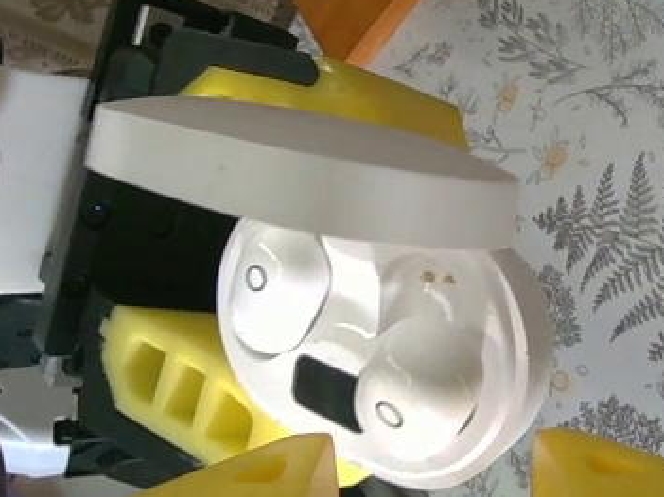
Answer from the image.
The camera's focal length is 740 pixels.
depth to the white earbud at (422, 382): 4 inches
